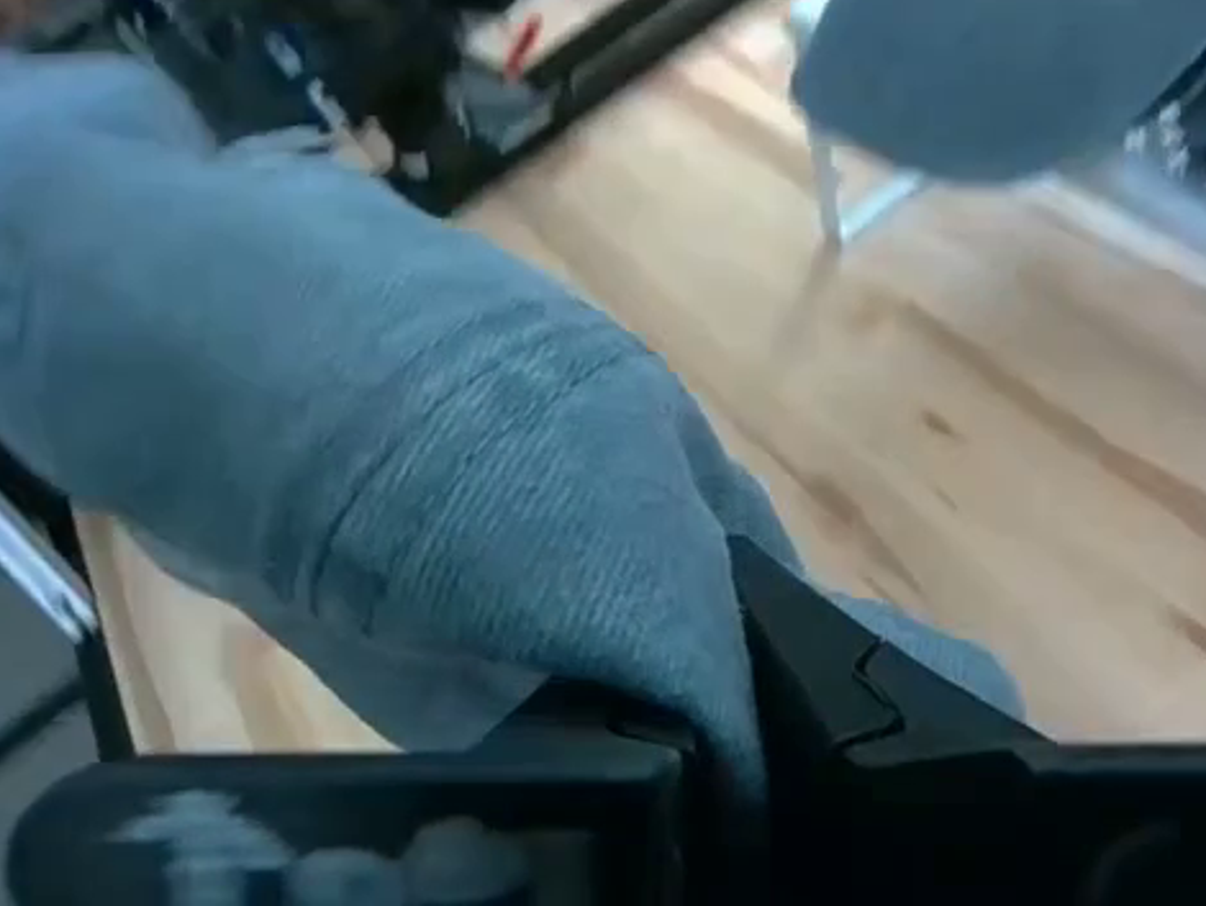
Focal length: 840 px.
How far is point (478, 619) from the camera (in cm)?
7.8
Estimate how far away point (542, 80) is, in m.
0.646
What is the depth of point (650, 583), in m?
0.078
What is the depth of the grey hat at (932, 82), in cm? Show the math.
Actual size ≈ 12.8 cm
Endpoints: (794, 82), (1176, 82)
Size in the image = 1176 - 794 = 382 px
Distance = focal length * actual size / size in the image = 840 * 12.8 / 382 = 28.1 cm
